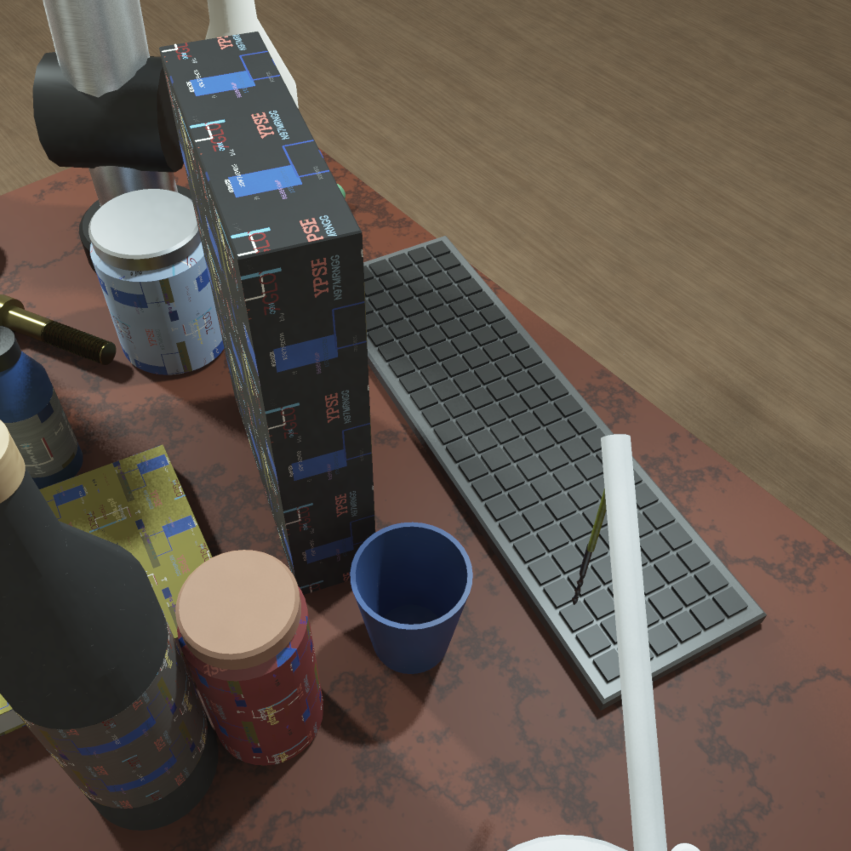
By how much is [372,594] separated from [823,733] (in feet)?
0.946

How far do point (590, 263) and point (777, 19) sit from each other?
1316 mm

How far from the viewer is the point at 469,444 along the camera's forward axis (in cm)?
67.2

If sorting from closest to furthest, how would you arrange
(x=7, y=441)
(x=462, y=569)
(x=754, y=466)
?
1. (x=7, y=441)
2. (x=462, y=569)
3. (x=754, y=466)

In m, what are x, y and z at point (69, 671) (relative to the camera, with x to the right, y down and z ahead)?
(-0.144, 0.099, 0.367)

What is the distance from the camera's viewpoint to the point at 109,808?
0.486 m

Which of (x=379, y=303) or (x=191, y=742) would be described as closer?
(x=191, y=742)

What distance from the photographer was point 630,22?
269.1cm

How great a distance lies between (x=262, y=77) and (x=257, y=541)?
309 mm

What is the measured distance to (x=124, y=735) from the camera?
0.418 metres

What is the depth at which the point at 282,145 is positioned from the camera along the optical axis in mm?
438

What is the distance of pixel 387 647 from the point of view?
0.541 metres

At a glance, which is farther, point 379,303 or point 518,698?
point 379,303

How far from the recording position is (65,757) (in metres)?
0.428

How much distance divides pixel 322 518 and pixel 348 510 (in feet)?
0.055

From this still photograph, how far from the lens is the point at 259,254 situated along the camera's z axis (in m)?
0.387

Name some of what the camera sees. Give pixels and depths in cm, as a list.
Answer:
- bolt (54, 332): 73.1 cm

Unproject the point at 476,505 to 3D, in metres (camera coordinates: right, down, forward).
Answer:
(0.036, 0.057, 0.641)
